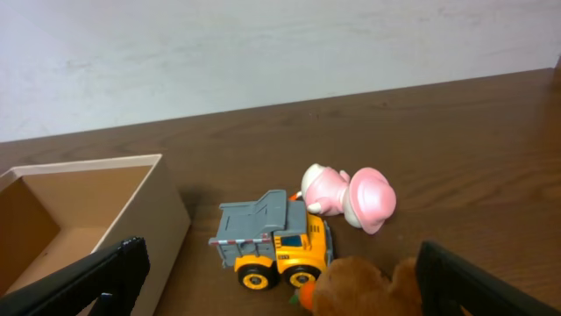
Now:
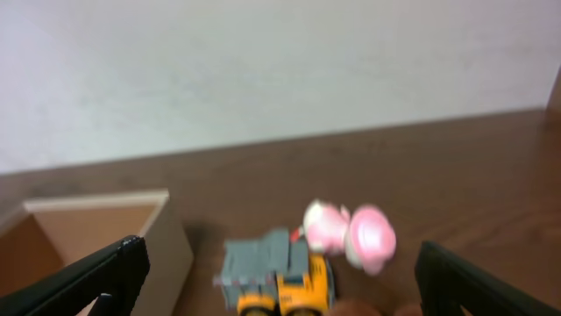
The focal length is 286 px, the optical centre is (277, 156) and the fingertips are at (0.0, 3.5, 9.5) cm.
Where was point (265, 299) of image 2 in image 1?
[262, 258]
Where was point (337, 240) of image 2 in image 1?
[335, 200]
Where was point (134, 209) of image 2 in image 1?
[126, 170]
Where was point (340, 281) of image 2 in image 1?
[338, 239]
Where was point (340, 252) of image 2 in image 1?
[338, 211]
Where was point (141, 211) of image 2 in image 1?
[134, 172]
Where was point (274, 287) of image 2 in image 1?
[271, 246]
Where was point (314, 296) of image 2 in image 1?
[312, 254]
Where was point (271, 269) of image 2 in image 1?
[268, 229]
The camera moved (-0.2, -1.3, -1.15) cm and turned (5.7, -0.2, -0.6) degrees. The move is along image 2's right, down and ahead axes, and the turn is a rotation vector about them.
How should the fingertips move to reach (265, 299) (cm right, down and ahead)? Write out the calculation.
Same point in image 1: (262, 258)
Lens distortion: small
Without the rotation = (262, 258) rotated by (-5.7, 0.2, 0.6) degrees = (261, 291)
Parallax in y = 291 − 299 = -8 px, too small to triangulate
Depth ≈ 24.4 cm
Right of the camera = (x − centre x) × depth / focal length = (265 − 277) × 24.4 / 286 = -1.0 cm
Down from the camera = (y − centre y) × depth / focal length = (299 − 156) × 24.4 / 286 = 12.2 cm
From the fingertips = (right, down, depth) − fingertips = (-1.0, 12.2, 24.4) − (0.0, 3.5, 9.5) = (-1.0, 8.7, 14.9) cm
Between the fingers? no
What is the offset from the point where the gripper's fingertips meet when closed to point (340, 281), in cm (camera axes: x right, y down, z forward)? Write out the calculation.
Same point in image 1: (338, 239)
Lens distortion: small
Without the rotation = (338, 239) rotated by (-5.7, 0.2, 0.6) degrees = (340, 272)
Parallax in y = 272 − 281 = -9 px, too small to triangulate
Depth ≈ 29.6 cm
Right of the camera = (x − centre x) × depth / focal length = (340 − 277) × 29.6 / 286 = 6.5 cm
Down from the camera = (y − centre y) × depth / focal length = (281 − 156) × 29.6 / 286 = 12.9 cm
From the fingertips = (right, down, depth) − fingertips = (6.5, 12.9, 29.6) − (0.0, 3.5, 9.5) = (6.5, 9.4, 20.1) cm
Between the fingers? no
